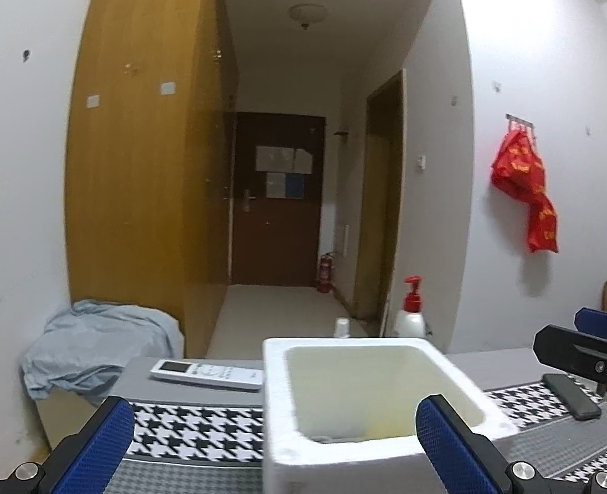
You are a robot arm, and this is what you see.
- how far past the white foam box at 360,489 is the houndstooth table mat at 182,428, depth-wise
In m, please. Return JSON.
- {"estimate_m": 0.23}
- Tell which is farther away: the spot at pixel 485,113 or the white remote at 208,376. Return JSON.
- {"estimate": "spot at pixel 485,113"}
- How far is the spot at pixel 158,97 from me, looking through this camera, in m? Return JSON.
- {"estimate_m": 1.30}
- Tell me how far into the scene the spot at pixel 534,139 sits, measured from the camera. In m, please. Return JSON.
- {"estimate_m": 1.44}
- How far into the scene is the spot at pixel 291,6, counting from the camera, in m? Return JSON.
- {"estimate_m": 2.19}
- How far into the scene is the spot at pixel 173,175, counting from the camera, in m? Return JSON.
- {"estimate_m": 1.36}
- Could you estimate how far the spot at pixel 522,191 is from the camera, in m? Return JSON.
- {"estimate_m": 1.39}
